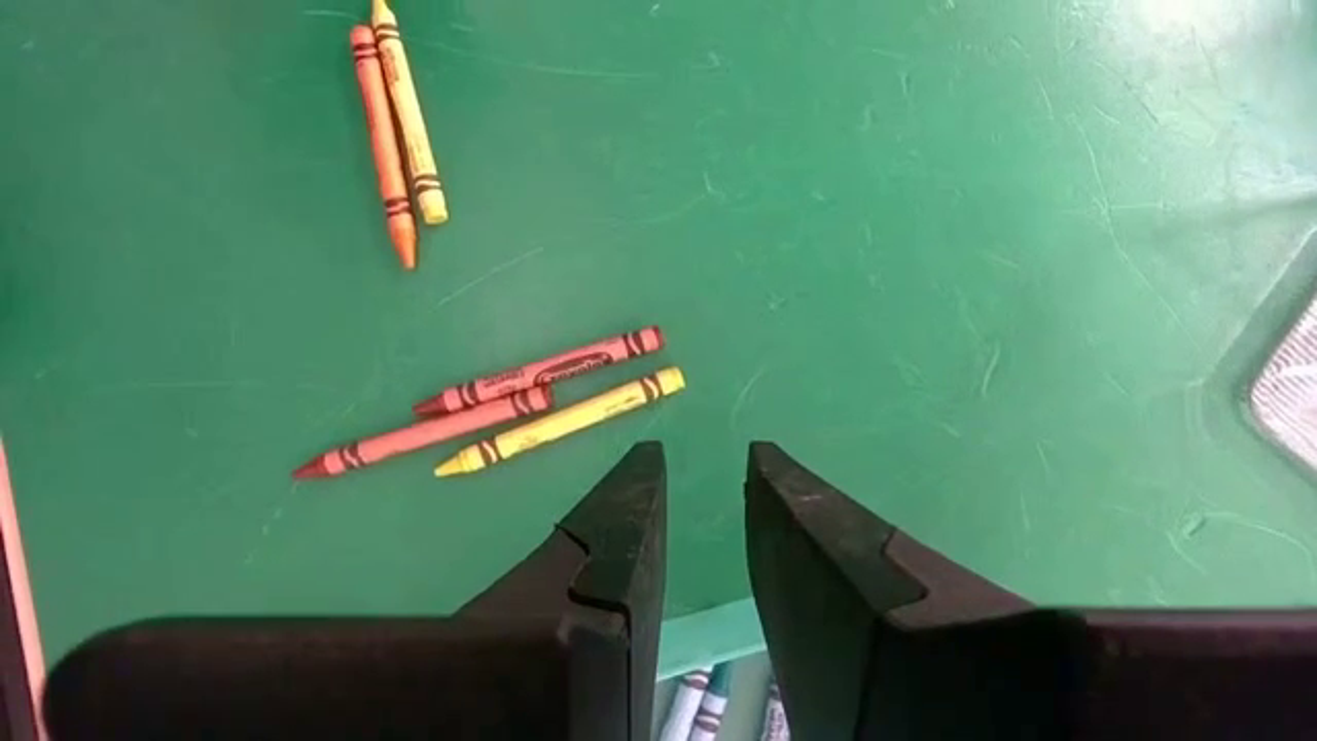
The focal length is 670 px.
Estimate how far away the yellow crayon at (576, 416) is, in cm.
23.1
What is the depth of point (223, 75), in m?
0.246
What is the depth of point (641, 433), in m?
0.241
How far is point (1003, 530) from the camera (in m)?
0.247
